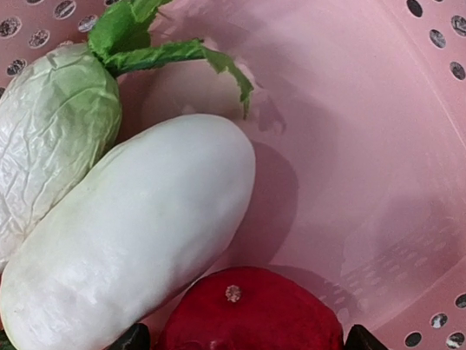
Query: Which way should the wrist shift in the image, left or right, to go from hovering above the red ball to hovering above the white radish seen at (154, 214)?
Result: left
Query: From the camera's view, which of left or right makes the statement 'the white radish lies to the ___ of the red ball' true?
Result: left
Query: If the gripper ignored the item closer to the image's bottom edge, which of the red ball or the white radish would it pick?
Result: the white radish
